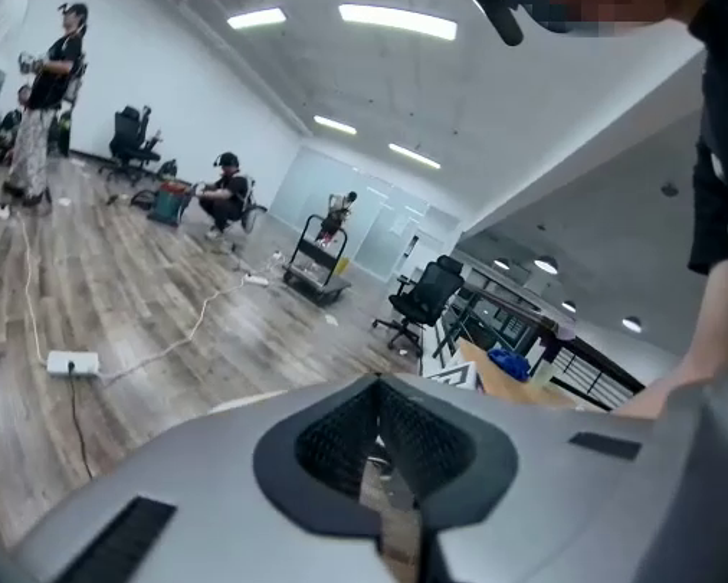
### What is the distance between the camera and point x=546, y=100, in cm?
166.2

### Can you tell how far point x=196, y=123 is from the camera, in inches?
120.6

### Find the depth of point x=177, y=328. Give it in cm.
104.1

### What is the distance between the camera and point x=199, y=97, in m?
2.717

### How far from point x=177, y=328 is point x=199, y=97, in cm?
493.7

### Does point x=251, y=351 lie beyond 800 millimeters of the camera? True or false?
True

